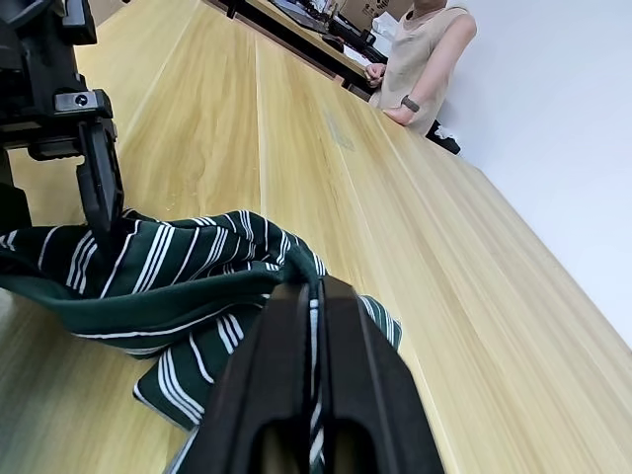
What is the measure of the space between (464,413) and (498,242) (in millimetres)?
463

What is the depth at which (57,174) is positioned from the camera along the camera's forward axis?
9.00 inches

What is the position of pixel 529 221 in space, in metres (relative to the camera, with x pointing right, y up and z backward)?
(0.585, 0.092, -0.822)

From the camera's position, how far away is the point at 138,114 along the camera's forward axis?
314 millimetres

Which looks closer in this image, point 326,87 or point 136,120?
point 136,120

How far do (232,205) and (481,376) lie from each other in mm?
312

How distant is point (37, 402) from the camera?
14.4cm

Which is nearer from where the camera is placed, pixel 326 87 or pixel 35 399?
pixel 35 399

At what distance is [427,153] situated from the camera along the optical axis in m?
0.82

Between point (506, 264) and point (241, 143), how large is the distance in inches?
20.15

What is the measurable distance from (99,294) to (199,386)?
0.253 ft

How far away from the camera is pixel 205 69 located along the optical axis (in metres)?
0.46

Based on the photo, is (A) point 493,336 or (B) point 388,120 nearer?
(A) point 493,336

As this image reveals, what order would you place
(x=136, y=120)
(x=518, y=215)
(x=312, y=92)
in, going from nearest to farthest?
(x=136, y=120) < (x=312, y=92) < (x=518, y=215)

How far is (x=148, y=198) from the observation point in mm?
253

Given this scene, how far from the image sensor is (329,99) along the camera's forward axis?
2.309 feet

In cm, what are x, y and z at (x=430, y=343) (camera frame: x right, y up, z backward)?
(11.8, -9.1, -31.0)

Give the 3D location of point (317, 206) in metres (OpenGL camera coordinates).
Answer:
(0.002, 0.061, -0.377)

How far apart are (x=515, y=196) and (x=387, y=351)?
100.1 cm

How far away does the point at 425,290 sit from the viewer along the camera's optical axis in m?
0.37

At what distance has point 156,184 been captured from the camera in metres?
0.27

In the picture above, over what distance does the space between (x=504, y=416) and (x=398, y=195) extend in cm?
35.7

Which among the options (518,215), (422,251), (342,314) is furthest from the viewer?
(518,215)
